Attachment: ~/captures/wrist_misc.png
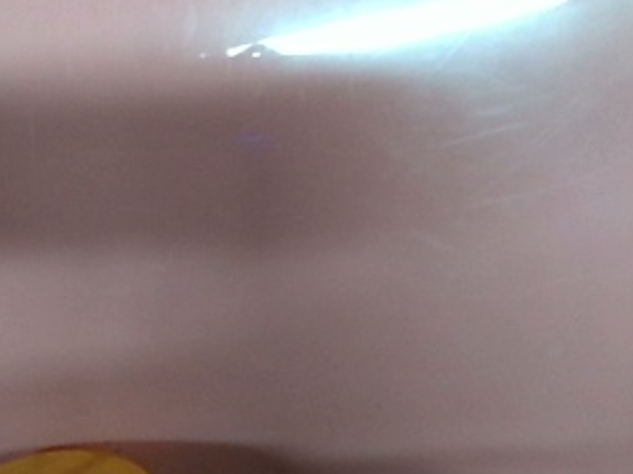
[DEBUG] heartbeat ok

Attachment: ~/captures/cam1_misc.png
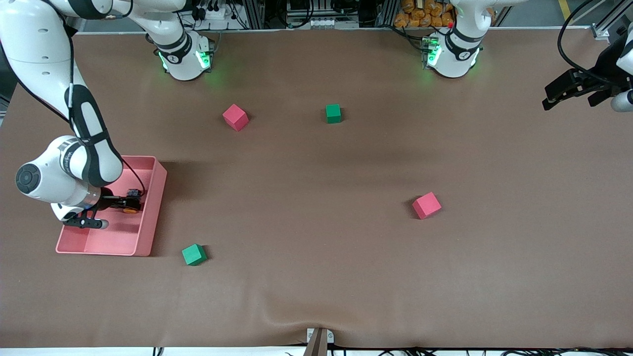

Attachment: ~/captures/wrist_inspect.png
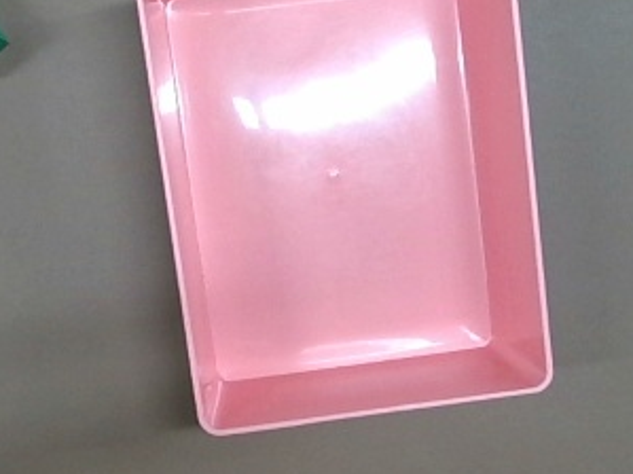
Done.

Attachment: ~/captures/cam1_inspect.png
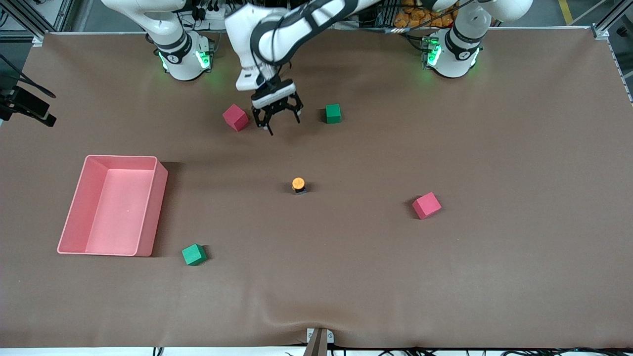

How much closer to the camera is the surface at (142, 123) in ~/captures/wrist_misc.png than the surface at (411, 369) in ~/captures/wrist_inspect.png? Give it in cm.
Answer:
49.5
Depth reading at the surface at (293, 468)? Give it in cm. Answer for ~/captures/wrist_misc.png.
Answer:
14.5
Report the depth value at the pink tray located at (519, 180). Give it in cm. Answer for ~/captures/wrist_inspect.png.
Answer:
57.3
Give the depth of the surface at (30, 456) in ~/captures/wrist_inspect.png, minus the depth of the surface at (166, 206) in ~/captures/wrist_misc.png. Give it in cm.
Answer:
50.2
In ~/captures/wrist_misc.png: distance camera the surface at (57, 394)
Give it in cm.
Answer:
14.1
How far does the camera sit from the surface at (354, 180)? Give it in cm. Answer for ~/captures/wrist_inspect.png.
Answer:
64.0
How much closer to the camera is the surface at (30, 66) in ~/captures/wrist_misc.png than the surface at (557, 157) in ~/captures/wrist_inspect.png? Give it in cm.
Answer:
52.2
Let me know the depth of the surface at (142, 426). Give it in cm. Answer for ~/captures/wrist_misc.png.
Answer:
14.3
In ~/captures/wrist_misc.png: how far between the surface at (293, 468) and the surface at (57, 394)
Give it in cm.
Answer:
4.4
